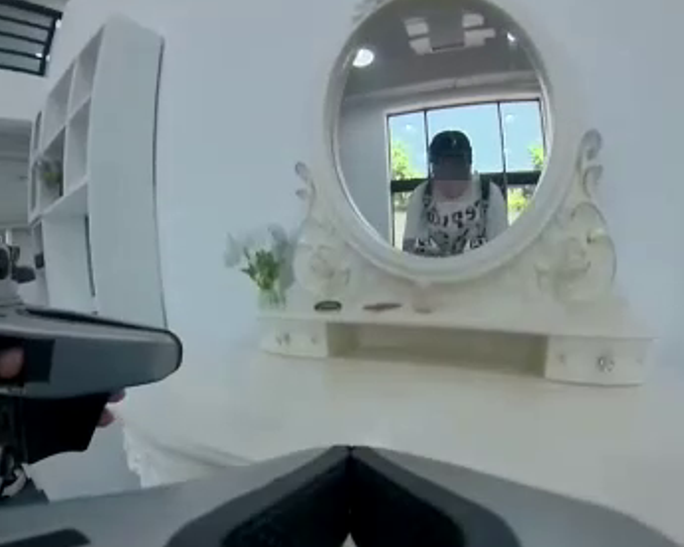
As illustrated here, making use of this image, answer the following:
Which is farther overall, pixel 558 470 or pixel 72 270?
pixel 72 270

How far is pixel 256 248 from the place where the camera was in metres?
0.803

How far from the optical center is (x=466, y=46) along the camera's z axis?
54.2cm

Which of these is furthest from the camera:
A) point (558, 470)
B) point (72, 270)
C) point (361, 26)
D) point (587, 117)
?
point (72, 270)

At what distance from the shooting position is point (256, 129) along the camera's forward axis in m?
0.775

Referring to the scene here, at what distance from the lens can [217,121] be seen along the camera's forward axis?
83.9 centimetres

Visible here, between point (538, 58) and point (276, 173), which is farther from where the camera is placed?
point (276, 173)

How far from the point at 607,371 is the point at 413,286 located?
15.78 inches

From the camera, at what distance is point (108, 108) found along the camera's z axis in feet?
2.969

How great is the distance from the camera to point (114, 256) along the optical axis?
972 mm

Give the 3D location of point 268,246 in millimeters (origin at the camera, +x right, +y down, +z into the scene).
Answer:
(-194, -72, 785)

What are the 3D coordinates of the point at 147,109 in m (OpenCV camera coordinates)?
(-0.769, -0.661, 1.013)

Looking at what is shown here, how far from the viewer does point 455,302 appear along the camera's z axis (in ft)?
1.944

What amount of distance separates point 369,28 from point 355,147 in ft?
0.973

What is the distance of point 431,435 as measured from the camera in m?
0.340

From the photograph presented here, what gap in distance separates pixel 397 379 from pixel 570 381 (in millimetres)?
304

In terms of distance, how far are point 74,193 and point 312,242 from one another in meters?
1.076

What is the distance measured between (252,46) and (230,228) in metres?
0.547

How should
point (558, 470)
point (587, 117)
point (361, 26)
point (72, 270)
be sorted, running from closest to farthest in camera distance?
point (558, 470) < point (587, 117) < point (361, 26) < point (72, 270)

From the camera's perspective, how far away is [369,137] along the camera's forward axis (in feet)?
2.162

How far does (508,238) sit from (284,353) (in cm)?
56.9

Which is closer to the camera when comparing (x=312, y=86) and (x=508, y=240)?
(x=508, y=240)

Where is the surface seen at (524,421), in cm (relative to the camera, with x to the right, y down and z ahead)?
(24.2, 19.3, 33.4)
